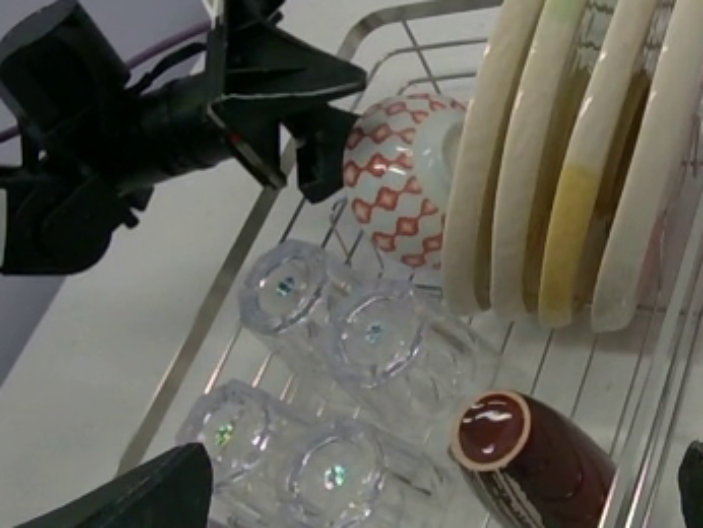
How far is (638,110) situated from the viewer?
33.5 centimetres

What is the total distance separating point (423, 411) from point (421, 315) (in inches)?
2.08

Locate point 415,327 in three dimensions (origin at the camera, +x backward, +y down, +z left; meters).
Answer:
(-0.418, 0.034, -0.034)

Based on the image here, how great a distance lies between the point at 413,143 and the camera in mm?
488

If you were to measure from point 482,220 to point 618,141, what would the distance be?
0.07 meters

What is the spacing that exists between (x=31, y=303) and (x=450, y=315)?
2.066 ft

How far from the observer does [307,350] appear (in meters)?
0.47

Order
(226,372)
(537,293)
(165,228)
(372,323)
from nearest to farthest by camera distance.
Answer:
1. (537,293)
2. (372,323)
3. (226,372)
4. (165,228)

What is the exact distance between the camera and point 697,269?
44.6 centimetres

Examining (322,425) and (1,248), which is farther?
(1,248)

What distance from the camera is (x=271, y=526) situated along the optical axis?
1.537ft

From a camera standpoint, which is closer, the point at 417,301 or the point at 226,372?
the point at 417,301

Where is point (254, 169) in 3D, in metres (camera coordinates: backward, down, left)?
(-0.504, -0.057, 0.057)

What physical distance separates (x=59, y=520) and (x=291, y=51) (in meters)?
0.40

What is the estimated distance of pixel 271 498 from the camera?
1.383 feet

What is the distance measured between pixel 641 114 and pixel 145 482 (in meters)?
0.28

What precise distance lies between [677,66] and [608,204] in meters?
0.07

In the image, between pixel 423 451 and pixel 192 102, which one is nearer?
pixel 423 451

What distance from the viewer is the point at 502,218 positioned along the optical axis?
0.36 meters

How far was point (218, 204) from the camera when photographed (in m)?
0.80

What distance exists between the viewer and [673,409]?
1.392 ft

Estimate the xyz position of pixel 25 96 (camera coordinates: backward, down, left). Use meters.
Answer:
(-0.498, -0.096, 0.188)

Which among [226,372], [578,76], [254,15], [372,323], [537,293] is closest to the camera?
[578,76]
